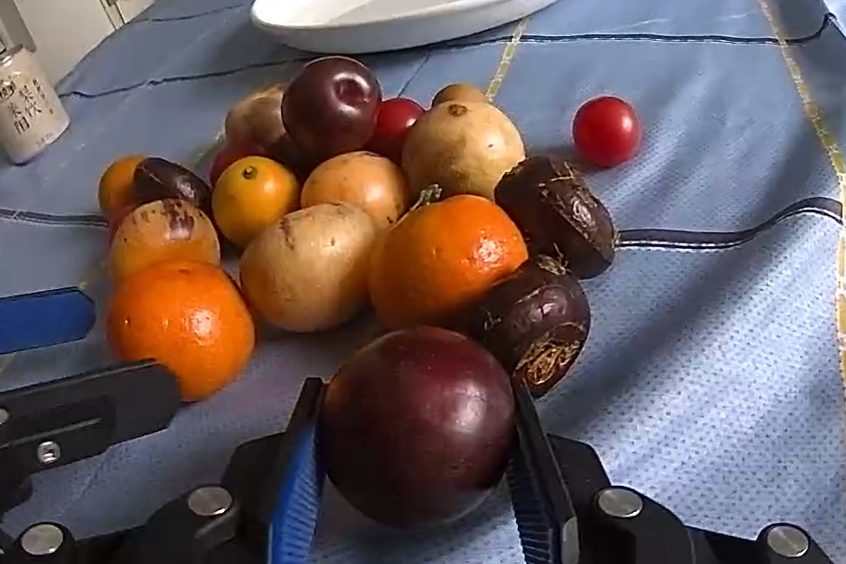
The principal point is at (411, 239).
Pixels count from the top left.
**Question:** What is the 3D position of the dark red plum relative to the camera, given as x, y, z in cm with axes x right, y down, z forward?
**Answer:** [0.0, 3.0, 9.5]

